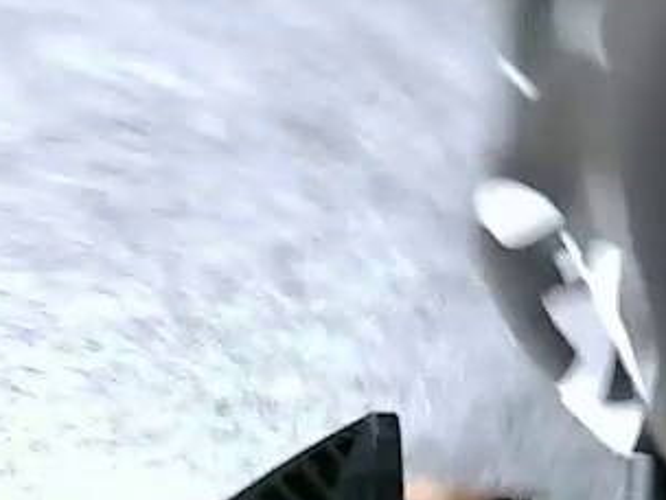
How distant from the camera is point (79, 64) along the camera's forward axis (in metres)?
0.143

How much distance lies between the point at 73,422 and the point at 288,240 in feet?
0.248

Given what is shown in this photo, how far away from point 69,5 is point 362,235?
0.190 feet

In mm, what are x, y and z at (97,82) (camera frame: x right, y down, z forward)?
(-33, -23, 145)

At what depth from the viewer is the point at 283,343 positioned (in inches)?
7.52

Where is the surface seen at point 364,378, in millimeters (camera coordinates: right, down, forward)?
(6, 26, 198)

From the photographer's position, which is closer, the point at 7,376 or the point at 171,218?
the point at 171,218

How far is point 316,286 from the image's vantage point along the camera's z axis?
17.8 cm

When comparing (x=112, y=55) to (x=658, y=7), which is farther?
(x=112, y=55)

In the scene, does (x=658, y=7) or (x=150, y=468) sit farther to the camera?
(x=150, y=468)

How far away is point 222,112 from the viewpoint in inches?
5.84

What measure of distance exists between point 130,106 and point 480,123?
51 millimetres

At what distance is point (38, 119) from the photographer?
0.151m

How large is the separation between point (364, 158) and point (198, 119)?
0.083 ft

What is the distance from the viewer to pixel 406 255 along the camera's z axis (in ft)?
0.560

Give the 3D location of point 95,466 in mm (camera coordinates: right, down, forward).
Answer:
(-53, 48, 229)

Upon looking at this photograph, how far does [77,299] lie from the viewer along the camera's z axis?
0.183 metres

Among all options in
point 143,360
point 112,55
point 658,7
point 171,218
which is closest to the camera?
point 658,7

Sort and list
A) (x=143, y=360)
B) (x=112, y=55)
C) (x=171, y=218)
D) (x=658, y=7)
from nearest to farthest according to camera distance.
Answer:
(x=658, y=7) < (x=112, y=55) < (x=171, y=218) < (x=143, y=360)

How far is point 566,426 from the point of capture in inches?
8.27

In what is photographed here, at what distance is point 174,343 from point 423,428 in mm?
57

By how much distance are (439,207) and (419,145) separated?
0.014 metres

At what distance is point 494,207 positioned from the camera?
16.0 cm
